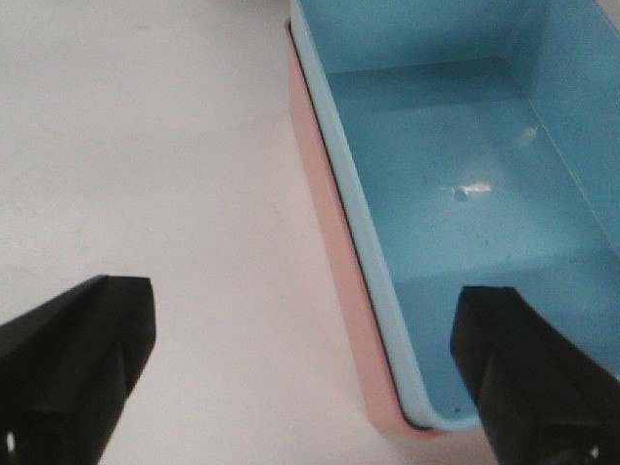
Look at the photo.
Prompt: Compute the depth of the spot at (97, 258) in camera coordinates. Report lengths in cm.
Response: 36.1 cm

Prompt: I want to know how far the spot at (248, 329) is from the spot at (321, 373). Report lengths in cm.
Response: 5.9 cm

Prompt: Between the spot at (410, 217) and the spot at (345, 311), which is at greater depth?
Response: the spot at (410, 217)

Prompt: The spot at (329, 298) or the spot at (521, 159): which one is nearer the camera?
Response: the spot at (329, 298)

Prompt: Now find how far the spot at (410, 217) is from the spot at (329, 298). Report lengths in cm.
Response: 9.9 cm

